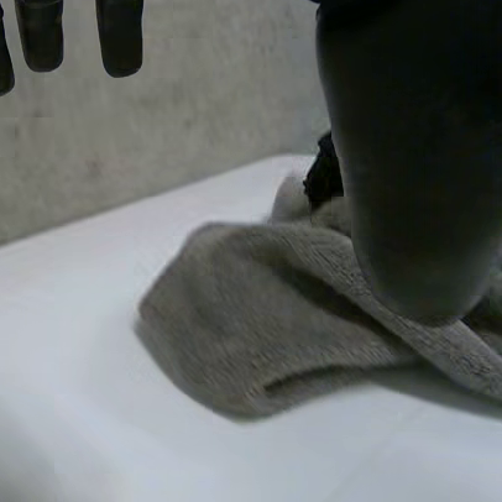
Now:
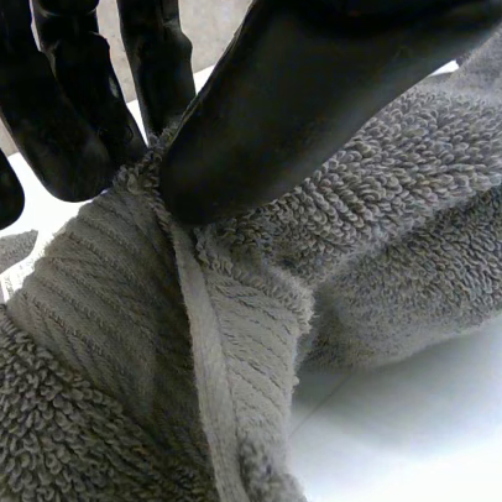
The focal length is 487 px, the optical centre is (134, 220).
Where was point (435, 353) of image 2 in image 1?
out of view
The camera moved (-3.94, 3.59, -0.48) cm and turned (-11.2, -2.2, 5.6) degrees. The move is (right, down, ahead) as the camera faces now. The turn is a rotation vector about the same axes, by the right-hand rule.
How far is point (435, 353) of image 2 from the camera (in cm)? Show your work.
Same point in image 1: out of view, so can't triangulate
Depth by eye ≈ 24.2 cm
